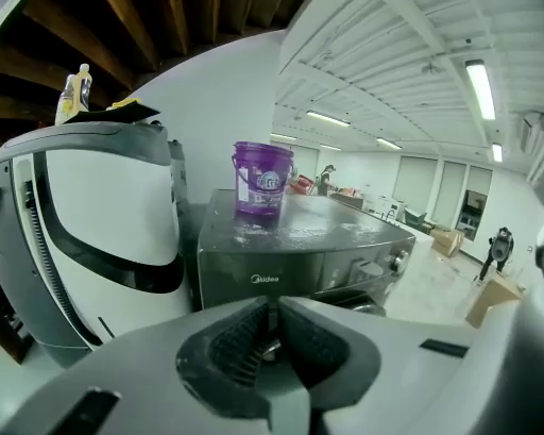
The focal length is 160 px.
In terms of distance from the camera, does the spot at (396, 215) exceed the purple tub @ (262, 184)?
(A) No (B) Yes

B

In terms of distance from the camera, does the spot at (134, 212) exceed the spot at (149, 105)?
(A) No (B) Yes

A

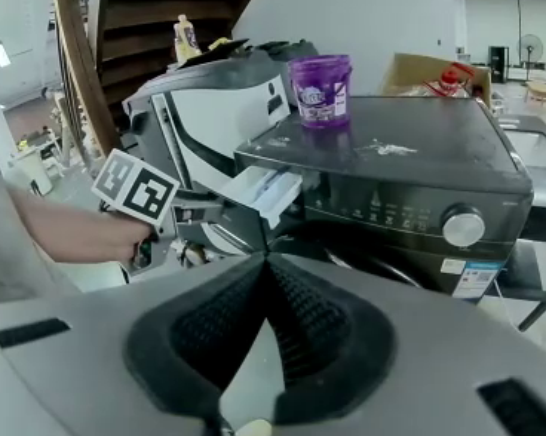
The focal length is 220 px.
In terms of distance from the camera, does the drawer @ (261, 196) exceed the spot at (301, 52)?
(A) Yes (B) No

B

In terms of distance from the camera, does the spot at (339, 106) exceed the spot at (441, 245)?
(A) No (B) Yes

B

